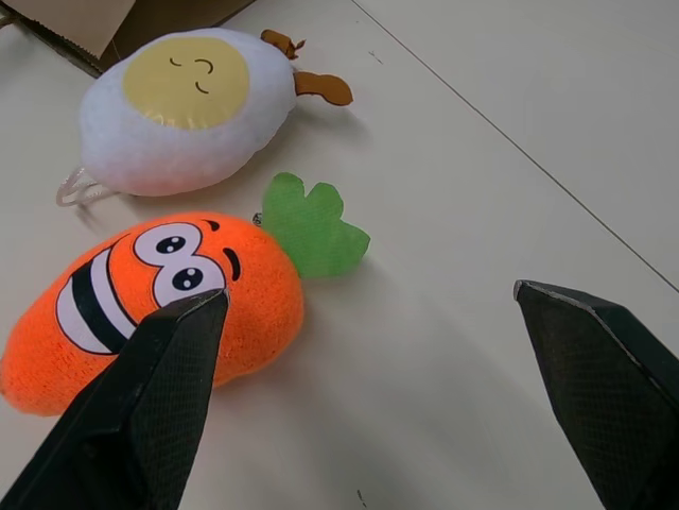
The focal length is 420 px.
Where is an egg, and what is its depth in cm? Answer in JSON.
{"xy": [180, 114], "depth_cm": 16.8}
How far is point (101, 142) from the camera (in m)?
0.165
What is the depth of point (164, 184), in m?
0.174
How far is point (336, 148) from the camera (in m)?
0.217
